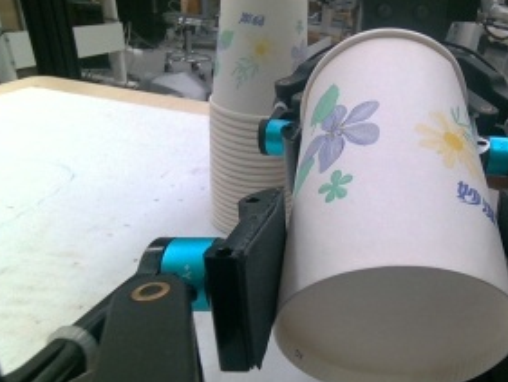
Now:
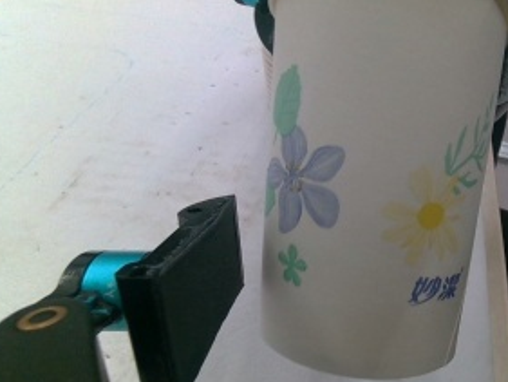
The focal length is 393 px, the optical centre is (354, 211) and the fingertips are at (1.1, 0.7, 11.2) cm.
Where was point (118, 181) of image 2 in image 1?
[35, 294]
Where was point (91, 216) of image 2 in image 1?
out of view
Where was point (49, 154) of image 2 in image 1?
out of view
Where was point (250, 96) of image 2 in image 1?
[193, 212]
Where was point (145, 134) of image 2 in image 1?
[76, 245]
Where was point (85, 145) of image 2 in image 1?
[4, 255]
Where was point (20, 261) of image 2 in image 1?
out of view
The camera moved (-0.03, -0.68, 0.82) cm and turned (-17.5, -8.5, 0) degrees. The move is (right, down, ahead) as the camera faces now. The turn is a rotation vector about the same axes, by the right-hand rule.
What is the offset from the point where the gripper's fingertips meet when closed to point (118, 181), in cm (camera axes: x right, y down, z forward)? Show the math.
Same point in image 1: (35, 294)
Lens distortion: small, but there's too little parallax to triangulate reliably
Depth by eye ~ 25.0 cm
Right of the camera ~ -15.2 cm
Down from the camera ~ -1.9 cm
Offset = (right, down, depth) - fingertips = (-15.2, -1.9, 25.0) - (1.1, 0.7, 11.2) = (-16.3, -2.6, 13.8) cm
Would closing now pinch that exact spot? no
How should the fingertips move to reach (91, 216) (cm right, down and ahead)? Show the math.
Same point in image 1: out of view, so can't triangulate
Depth by eye ~ 23.1 cm
Right of the camera ~ -15.7 cm
Down from the camera ~ 0.3 cm
Offset = (right, down, depth) - fingertips = (-15.7, 0.3, 23.1) - (1.1, 0.7, 11.2) = (-16.8, -0.4, 11.9) cm
Would closing now pinch that exact spot? no
